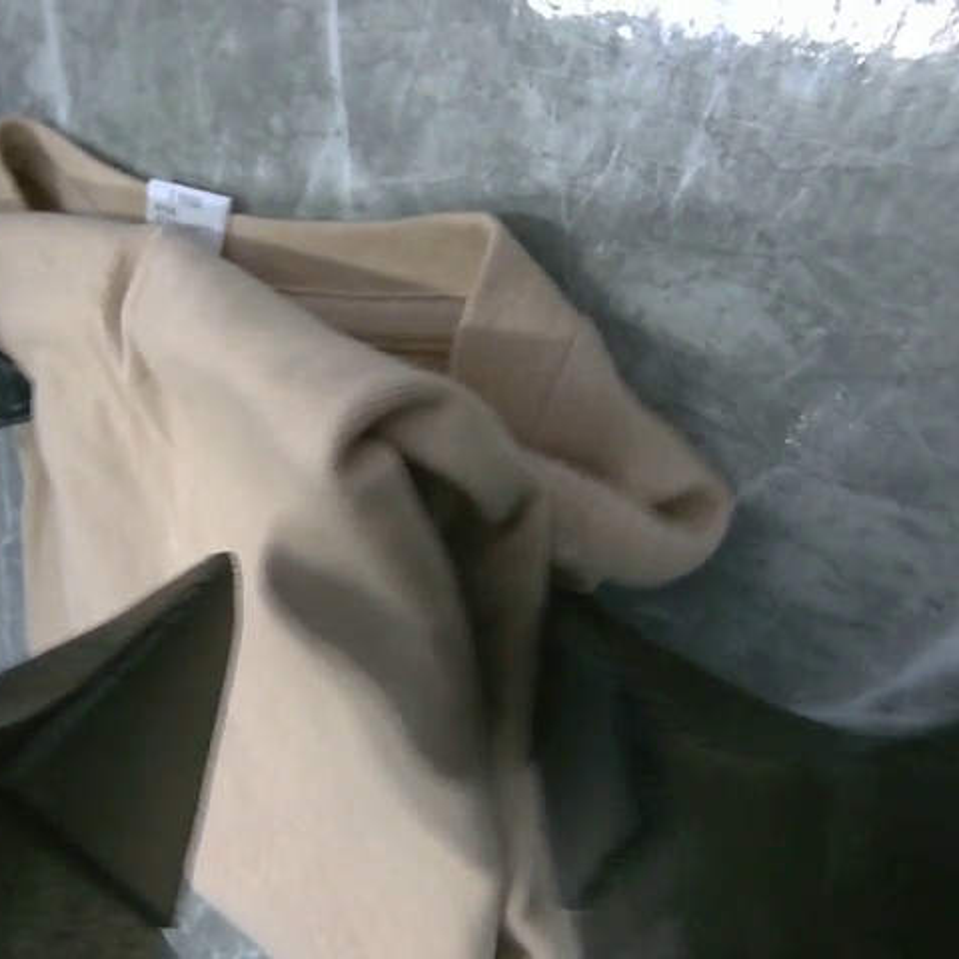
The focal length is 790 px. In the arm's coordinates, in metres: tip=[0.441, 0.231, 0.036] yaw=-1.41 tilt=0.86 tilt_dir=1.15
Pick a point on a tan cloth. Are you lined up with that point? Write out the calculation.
Tan cloth: pixel (346, 600)
Where the gripper would land, going straight down: (373, 572)
Gap right in the picture ≈ 0.008 m, after correcting for the viewing angle (in raw pixels, the point is left of the landing spot)
Gap up in the picture ≈ 0.005 m, after correcting for the viewing angle (in raw pixels, the point is below the landing spot)
Picture right, in the arm's axes = (cos(yaw), sin(yaw)) = (cos(-1.41), sin(-1.41)) = (0.160, -0.987)
Picture up, in the arm's axes = (-sin(yaw), cos(yaw)) = (0.987, 0.160)
Move = gap right * picture right + gap up * picture up = 0.008 * (0.160, -0.987) + 0.005 * (0.987, 0.160) = (0.006, -0.007) m
New position = tip + move = (0.441, 0.231) + (0.006, -0.007) = (0.447, 0.224) m
Distance to move = sqrt(0.006^2 + (-0.007)^2) = 0.009 m
Lined up (within 0.02 m)? 0.009 < 0.02, so yes
